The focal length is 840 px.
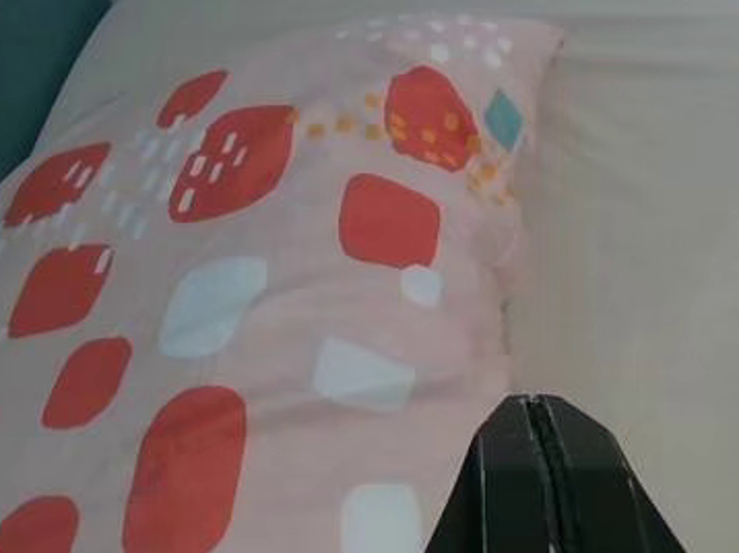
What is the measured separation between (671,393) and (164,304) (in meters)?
0.25

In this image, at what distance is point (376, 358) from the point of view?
0.36m

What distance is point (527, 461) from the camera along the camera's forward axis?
85 mm

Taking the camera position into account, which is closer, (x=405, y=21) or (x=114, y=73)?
(x=405, y=21)

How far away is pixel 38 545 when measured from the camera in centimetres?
32.8

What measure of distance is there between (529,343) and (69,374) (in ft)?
0.76

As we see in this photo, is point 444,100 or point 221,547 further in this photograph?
point 444,100

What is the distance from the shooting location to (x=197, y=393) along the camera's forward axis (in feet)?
1.15

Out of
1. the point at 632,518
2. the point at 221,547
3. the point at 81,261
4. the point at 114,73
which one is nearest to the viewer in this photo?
the point at 632,518

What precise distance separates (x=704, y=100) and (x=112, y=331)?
0.42 meters

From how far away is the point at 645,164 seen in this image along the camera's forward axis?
53.1 cm

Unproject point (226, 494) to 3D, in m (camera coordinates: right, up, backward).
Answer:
(-0.055, -0.084, -0.324)

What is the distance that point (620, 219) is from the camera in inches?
19.75

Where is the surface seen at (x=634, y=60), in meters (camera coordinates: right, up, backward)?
(0.198, 0.162, -0.608)

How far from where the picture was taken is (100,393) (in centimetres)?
36.7

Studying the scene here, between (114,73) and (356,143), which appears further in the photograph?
(114,73)

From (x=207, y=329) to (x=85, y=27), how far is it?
2.011 feet

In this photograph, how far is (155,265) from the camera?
0.41 meters

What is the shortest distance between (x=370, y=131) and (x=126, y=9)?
534 mm

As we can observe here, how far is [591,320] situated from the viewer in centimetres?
45.4

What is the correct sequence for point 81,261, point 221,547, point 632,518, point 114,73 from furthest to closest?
point 114,73, point 81,261, point 221,547, point 632,518

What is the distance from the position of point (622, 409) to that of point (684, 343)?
5.5 cm

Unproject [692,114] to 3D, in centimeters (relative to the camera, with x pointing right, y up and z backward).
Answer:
(22.2, 11.2, -55.4)
